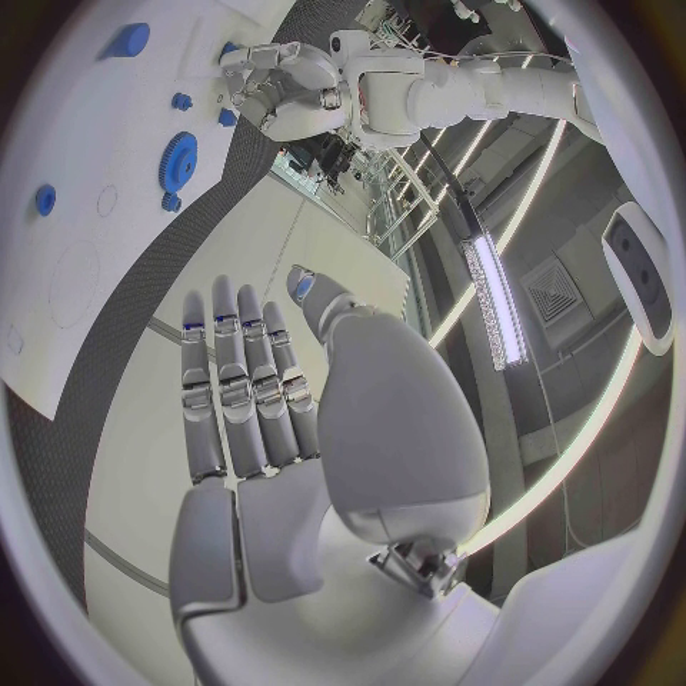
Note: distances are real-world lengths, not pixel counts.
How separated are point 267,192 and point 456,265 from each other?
256.9 centimetres

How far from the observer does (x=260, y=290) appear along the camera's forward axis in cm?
110.0

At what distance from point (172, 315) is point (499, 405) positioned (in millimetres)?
3121

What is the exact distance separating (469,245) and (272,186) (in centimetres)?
120.2

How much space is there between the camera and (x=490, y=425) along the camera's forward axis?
1806mm

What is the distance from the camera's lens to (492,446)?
1735 mm

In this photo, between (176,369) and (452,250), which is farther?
(452,250)

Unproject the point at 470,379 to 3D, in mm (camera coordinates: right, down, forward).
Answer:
(1701, 363, 2092)

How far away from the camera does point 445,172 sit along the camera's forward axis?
556 mm

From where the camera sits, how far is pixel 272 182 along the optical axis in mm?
1102

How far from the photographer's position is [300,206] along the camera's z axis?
1182mm

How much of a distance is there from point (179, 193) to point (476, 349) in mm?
2793

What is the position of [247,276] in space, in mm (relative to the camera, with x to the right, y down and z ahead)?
(-546, -332, 1100)

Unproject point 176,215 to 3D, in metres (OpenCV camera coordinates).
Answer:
(-0.236, -0.152, 0.203)

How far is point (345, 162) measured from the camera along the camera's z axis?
158.6cm

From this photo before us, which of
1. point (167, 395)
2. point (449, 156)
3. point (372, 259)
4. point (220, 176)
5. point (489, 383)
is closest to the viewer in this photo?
point (220, 176)

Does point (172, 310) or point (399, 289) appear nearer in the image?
point (172, 310)

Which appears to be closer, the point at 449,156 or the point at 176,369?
the point at 176,369

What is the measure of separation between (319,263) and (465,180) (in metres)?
3.291

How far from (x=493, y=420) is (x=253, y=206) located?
289.6cm

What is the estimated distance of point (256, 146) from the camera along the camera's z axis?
350 millimetres

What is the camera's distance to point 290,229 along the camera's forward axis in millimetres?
1174

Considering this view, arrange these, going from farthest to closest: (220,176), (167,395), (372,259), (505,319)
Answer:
(372,259) > (167,395) > (505,319) > (220,176)
